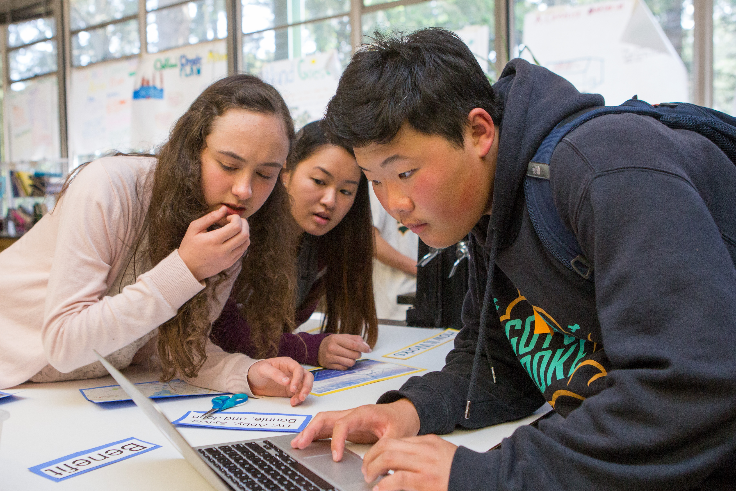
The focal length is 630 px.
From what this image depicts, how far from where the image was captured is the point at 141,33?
611 centimetres

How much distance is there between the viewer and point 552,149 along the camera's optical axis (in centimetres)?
79

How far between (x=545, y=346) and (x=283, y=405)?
462 mm

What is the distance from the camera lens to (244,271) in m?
1.40

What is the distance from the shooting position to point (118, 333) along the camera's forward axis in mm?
1063

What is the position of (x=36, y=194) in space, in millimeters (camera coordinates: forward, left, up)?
(5548, 2986, 455)

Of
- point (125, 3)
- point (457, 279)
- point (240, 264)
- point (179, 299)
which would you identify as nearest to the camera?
point (179, 299)

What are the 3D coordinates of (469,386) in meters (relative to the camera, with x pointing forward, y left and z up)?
(1.00, -0.16, -0.22)

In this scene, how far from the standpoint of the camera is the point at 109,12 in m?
6.45

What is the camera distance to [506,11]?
14.5ft

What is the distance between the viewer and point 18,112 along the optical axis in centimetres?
721

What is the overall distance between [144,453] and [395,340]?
0.95 metres

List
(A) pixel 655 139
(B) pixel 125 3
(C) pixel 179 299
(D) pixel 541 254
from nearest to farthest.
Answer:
(A) pixel 655 139, (D) pixel 541 254, (C) pixel 179 299, (B) pixel 125 3

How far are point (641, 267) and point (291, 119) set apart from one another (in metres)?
0.88

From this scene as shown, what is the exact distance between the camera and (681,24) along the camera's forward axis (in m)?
3.79

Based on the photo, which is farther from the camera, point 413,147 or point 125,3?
point 125,3

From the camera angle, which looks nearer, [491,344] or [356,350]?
[491,344]

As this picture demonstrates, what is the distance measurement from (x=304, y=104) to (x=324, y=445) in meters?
4.46

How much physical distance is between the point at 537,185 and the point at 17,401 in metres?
0.95

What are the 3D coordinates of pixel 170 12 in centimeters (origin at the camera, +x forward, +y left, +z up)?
(598, 189, 223)

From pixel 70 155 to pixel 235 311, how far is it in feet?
20.0

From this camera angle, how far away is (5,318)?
1.21 m

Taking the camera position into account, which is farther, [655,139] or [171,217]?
[171,217]
